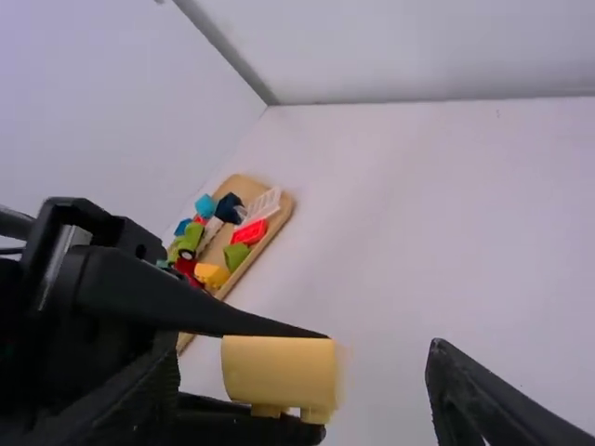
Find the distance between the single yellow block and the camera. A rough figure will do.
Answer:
4 inches
